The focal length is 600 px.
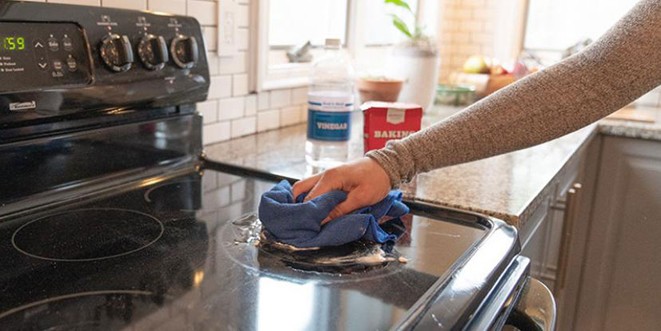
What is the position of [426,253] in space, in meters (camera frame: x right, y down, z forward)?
(0.13, 0.12, 0.79)

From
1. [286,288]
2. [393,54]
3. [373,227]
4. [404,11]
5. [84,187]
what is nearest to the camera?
[286,288]

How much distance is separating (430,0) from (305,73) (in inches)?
44.7

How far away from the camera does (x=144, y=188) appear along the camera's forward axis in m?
1.04

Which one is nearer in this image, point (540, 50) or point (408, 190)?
point (408, 190)

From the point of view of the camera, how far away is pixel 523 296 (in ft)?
2.86

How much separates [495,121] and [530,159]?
58 centimetres

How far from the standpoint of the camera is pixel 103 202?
0.95m

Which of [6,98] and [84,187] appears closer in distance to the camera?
[6,98]

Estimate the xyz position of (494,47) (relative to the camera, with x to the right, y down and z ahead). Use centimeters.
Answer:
(80, -58, 293)

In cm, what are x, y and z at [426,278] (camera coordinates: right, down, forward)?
(11, 13, 71)

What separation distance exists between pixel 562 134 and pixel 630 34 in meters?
0.17

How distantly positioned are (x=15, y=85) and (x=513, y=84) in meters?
0.71

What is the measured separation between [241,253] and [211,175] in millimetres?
421

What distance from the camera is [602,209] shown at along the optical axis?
2.04 meters

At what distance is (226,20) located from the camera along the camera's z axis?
53.8 inches

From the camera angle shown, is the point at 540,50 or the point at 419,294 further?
the point at 540,50

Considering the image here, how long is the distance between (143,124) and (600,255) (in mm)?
1618

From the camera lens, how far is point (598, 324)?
2.07 metres

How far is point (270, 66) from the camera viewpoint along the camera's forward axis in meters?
1.64

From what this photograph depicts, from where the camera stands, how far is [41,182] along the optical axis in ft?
2.95

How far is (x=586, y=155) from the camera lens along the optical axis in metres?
1.99

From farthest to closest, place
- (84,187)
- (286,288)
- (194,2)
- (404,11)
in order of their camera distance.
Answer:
1. (404,11)
2. (194,2)
3. (84,187)
4. (286,288)
